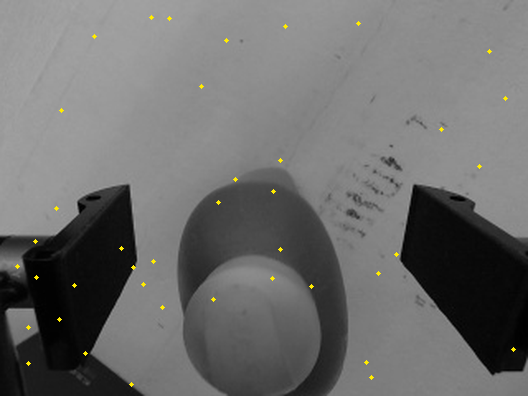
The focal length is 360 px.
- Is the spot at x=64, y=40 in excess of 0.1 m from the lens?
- Yes.
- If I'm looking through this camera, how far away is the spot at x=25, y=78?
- Close to 0.288 m.
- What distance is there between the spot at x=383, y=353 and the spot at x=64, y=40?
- Close to 0.341 m.
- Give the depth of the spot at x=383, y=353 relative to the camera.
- Somewhere near 0.273 m.
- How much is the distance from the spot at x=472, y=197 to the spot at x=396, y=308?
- The distance is about 0.095 m.
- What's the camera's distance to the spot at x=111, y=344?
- The camera is 0.285 m from the spot at x=111, y=344.
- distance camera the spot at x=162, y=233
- Approximately 0.275 m.
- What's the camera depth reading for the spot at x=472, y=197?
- Its depth is about 0.260 m.
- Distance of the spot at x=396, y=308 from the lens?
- It's roughly 0.270 m from the lens.
